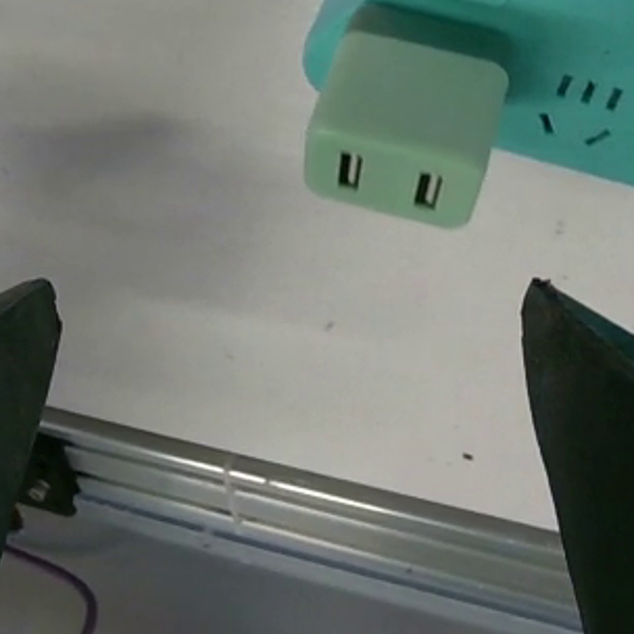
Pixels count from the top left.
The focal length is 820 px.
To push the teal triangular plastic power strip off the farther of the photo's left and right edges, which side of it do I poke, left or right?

Right

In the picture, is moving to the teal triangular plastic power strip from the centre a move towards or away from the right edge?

Towards

